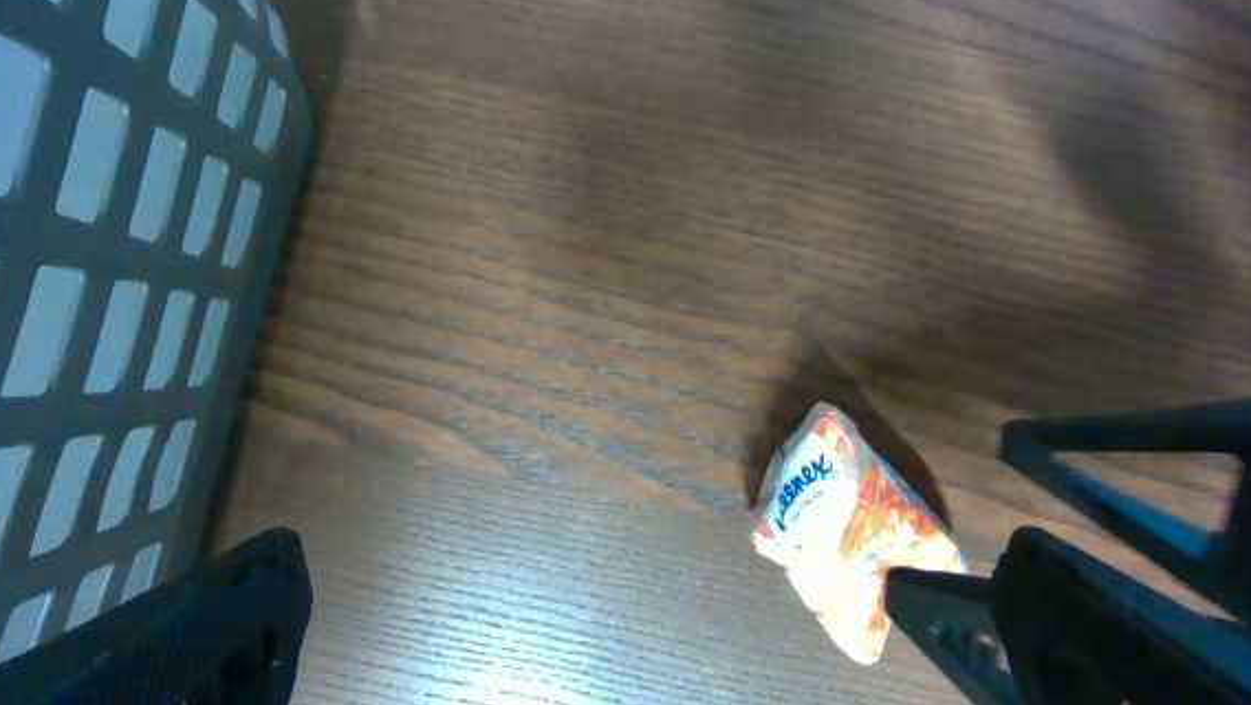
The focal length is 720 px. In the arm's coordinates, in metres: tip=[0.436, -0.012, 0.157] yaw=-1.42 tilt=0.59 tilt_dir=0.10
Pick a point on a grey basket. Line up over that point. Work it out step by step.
Grey basket: pixel (126, 111)
Going straight down, the gripper lands at: (629, 468)
Gap right in the picture ≈ -0.108 m
Gap up in the picture ≈ 0.082 m
Picture right, in the arm's axes = (cos(yaw), sin(yaw)) = (cos(-1.42), sin(-1.42)) = (0.150, -0.989)
Picture up, in the arm's axes = (-sin(yaw), cos(yaw)) = (0.989, 0.150)
Move = gap right · picture right + gap up · picture up = -0.108 · (0.150, -0.989) + 0.082 · (0.989, 0.150) = (0.065, 0.119) m
Target = tip + move = (0.436, -0.012) + (0.065, 0.119) = (0.501, 0.107) m
Distance to move = √(0.065² + 0.119²) = 0.136 m
Lined up before moving (within 0.02 m)? 0.136 ≥ 0.02, so no
